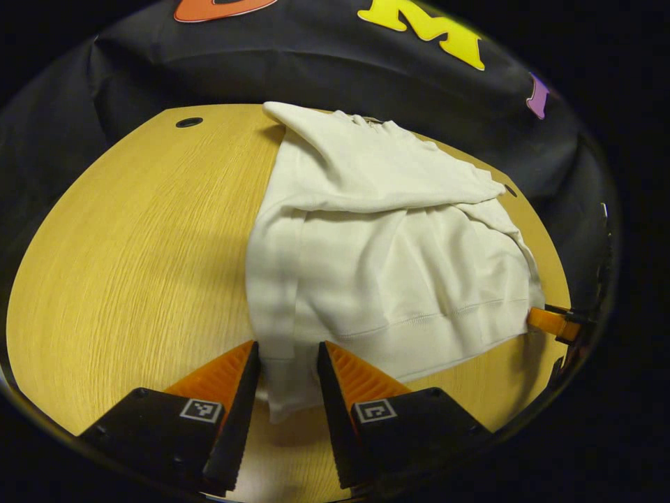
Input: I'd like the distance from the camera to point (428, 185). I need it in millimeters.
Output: 273 millimeters
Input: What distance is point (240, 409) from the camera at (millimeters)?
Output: 65 millimeters
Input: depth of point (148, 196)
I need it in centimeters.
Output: 16.8 centimeters
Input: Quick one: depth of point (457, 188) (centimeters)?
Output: 29.6 centimeters
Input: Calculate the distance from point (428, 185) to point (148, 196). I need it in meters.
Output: 0.341 meters
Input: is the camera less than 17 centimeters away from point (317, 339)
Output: yep
